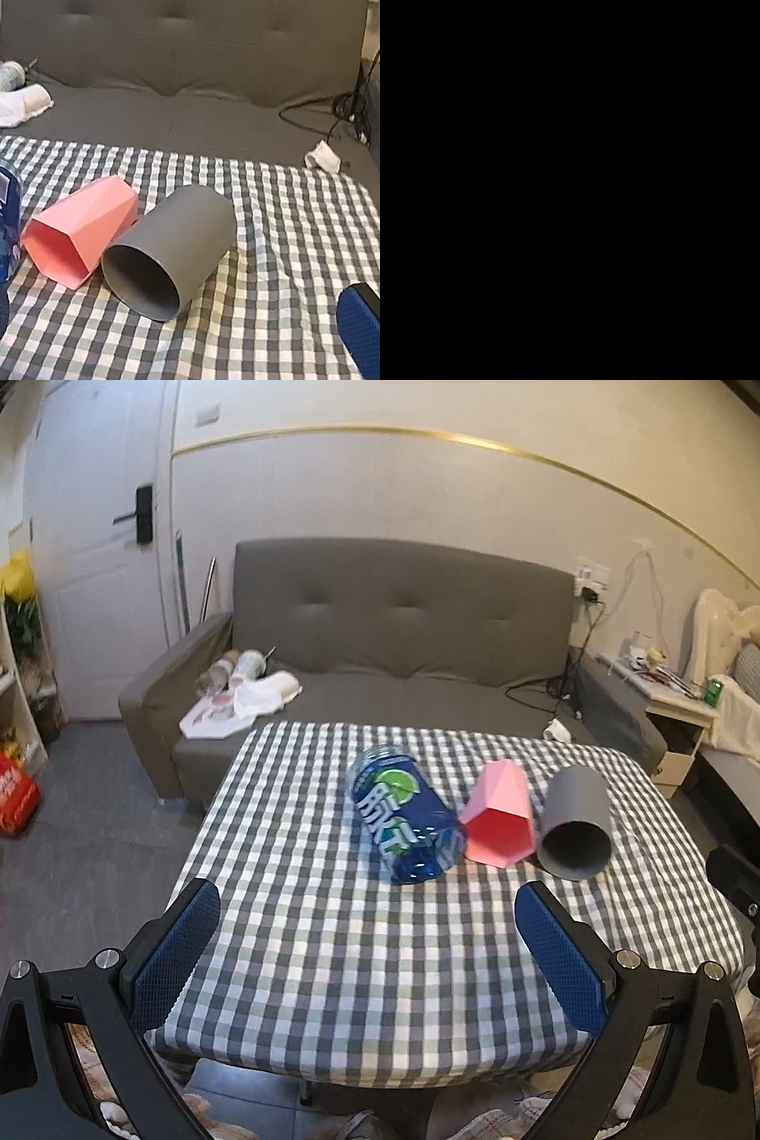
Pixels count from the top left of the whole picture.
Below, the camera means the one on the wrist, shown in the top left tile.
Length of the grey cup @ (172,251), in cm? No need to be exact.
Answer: ~12 cm.
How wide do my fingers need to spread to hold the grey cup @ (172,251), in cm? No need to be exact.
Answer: ~7 cm.
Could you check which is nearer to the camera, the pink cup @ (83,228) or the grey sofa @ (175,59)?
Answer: The pink cup.
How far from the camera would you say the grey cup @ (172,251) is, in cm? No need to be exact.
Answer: ~26 cm.
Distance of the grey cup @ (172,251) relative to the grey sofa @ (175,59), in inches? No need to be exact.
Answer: ~38 in.
